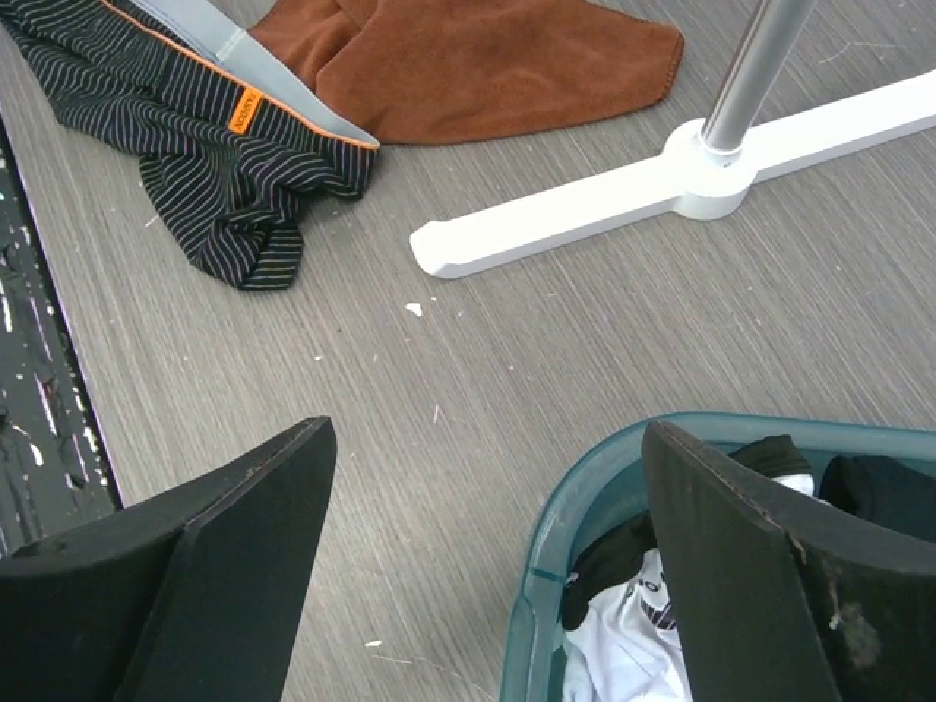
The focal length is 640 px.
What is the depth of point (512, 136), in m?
0.411
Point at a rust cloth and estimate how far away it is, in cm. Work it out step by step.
Pixel: (442, 72)
Edge pixels: (294, 72), (674, 72)
Size in pixels = 674 - 294 = 380 px
Actual size ≈ 24.3 cm
Depth = focal length × actual size / size in pixels = 640 × 24.3 / 380 = 40.9 cm
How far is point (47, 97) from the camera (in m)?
0.413
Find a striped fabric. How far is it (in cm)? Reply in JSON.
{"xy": [234, 157], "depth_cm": 35.9}
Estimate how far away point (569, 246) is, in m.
0.390
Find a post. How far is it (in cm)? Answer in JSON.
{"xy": [739, 103], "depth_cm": 32.5}
